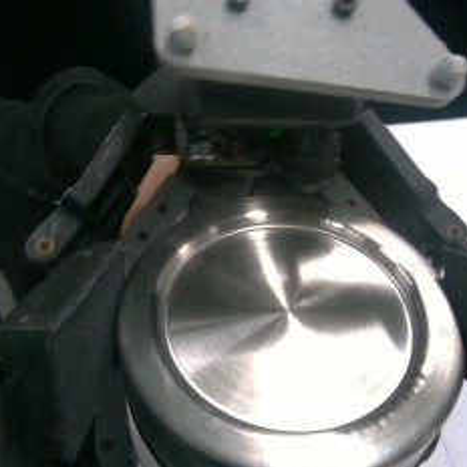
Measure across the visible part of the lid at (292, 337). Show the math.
Physical span ≈ 6.1 cm
Endpoints: (119, 337), (459, 337)
Span in the image = 459 − 119 = 340 px
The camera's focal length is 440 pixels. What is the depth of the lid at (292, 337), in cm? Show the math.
Distance from the camera = focal length × physical span / span in the image = 440 × 6.1 / 340 = 7.9 cm
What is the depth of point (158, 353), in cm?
7.6
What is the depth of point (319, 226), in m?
0.091
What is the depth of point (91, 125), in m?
0.239
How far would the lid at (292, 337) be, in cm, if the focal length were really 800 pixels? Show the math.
Distance from the camera = focal length × physical span / span in the image = 800 × 6.1 / 340 = 14.4 cm
